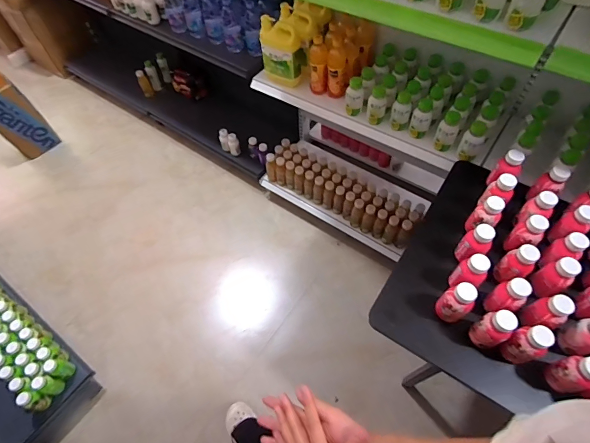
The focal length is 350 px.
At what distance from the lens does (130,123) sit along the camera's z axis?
2.306m

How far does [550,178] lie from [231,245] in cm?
139.0

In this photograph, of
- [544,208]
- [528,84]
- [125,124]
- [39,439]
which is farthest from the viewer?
[125,124]

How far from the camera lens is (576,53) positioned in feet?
2.463

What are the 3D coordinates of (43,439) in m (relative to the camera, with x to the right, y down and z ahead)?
(-0.941, 0.818, 1.327)

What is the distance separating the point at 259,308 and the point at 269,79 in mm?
1030

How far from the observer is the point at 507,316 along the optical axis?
69.7cm

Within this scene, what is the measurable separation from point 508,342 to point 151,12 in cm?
187.2

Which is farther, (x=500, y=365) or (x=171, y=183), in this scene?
(x=171, y=183)

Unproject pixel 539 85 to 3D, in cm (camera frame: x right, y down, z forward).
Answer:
(83.7, -46.8, 121.5)

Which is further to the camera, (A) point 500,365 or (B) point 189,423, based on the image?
(B) point 189,423

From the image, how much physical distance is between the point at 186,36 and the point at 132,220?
3.075ft

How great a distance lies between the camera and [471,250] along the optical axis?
0.830 m

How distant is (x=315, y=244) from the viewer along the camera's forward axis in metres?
1.820

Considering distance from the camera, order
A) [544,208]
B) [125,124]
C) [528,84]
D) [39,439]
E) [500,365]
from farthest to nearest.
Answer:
[125,124] → [39,439] → [528,84] → [544,208] → [500,365]

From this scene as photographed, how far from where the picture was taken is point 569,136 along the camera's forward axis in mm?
1046

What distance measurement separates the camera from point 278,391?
1.412m

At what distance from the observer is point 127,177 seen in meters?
1.967

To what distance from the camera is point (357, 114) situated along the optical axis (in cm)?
127.3

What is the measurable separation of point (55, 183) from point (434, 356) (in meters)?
2.248

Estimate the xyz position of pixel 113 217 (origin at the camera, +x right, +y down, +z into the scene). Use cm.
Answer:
(-94.3, -2.2, 184.1)

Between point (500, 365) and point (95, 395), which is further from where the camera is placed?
point (95, 395)

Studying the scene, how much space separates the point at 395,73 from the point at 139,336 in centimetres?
152.4
